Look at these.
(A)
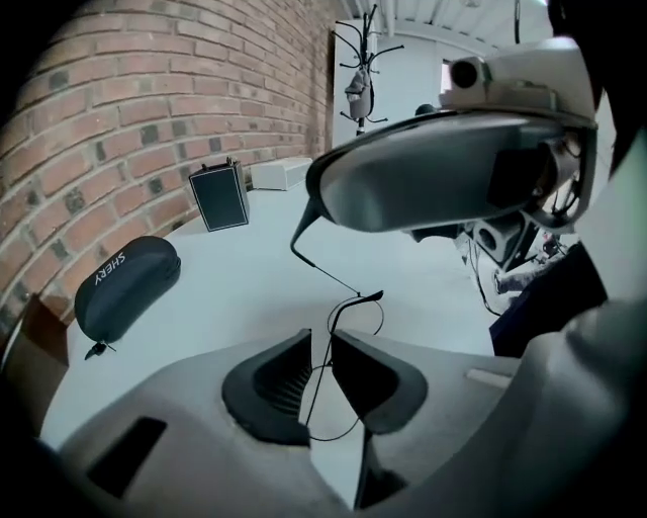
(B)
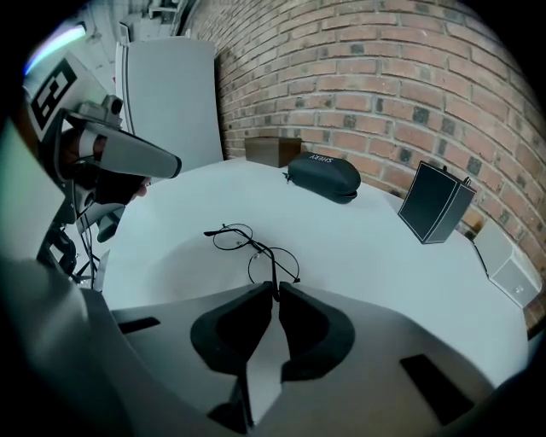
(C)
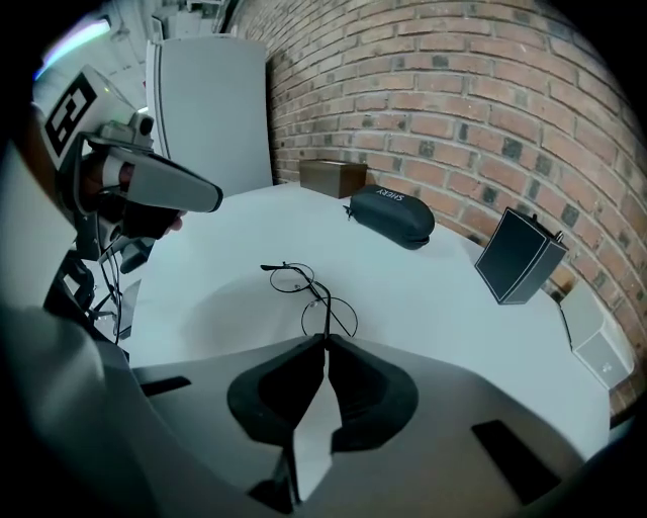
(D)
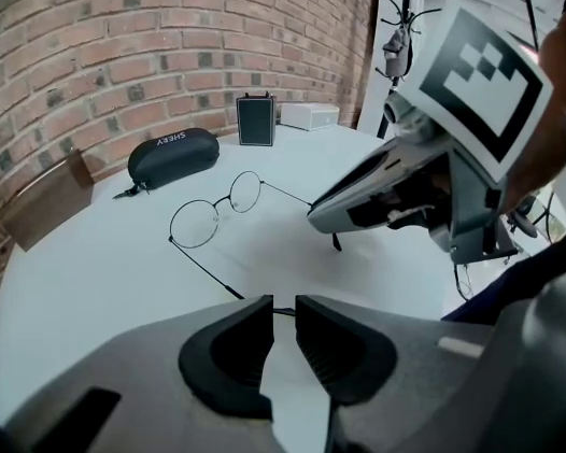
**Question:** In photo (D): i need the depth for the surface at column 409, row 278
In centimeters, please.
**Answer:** 15.3

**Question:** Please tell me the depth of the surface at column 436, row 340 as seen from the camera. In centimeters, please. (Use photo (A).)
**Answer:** 12.6

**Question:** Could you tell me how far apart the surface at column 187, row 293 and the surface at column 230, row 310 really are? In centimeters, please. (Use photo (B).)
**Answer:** 8.7

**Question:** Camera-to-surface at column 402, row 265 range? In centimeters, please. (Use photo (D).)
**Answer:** 16.5

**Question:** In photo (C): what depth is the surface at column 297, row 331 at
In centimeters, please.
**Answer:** 13.7

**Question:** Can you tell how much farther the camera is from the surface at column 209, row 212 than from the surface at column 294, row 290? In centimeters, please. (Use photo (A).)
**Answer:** 7.0

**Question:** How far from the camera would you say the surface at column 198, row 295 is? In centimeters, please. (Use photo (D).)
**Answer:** 13.3

